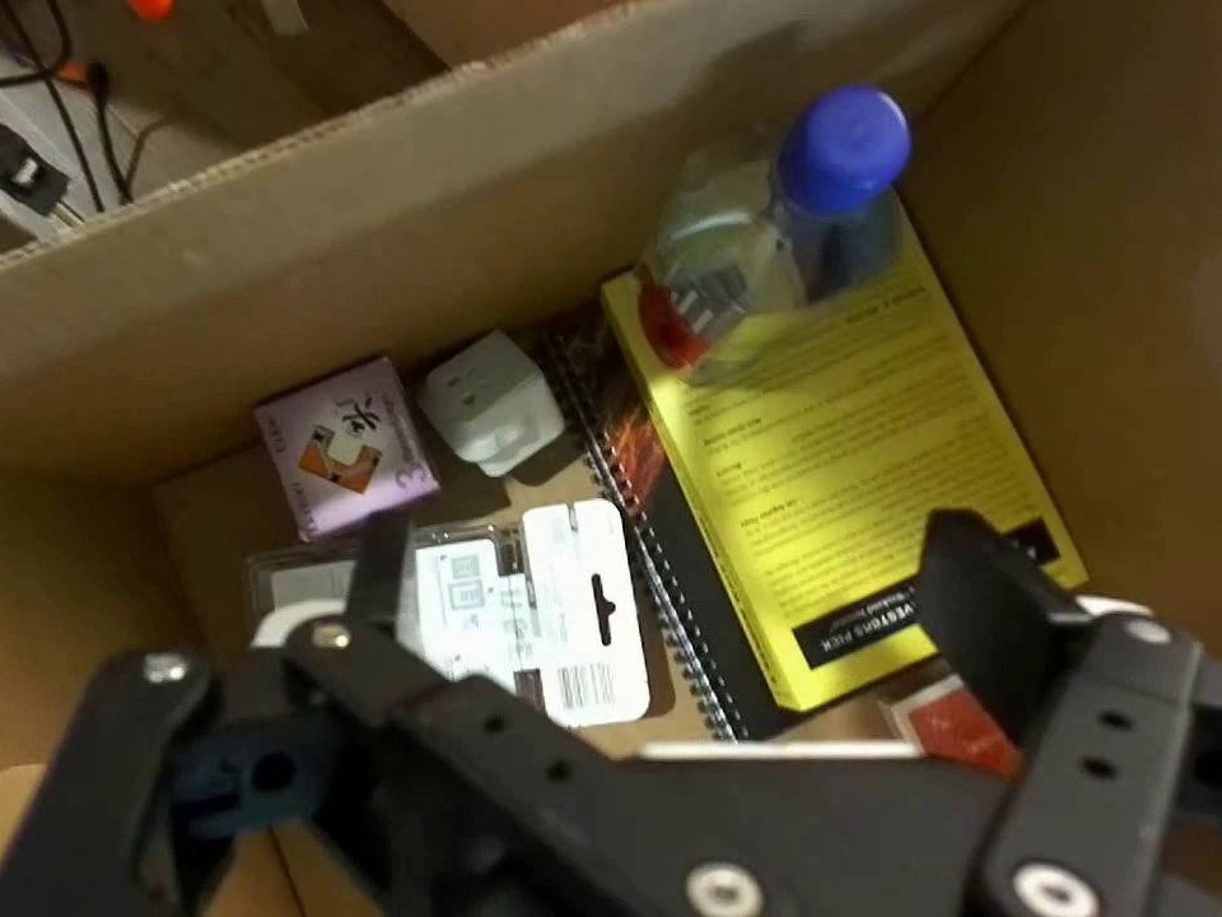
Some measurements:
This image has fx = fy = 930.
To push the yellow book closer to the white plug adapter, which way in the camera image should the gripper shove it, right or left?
left
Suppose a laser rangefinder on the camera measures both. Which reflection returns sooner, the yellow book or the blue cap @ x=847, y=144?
the blue cap
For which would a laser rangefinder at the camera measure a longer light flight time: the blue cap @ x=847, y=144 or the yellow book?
the yellow book
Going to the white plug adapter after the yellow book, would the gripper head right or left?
left
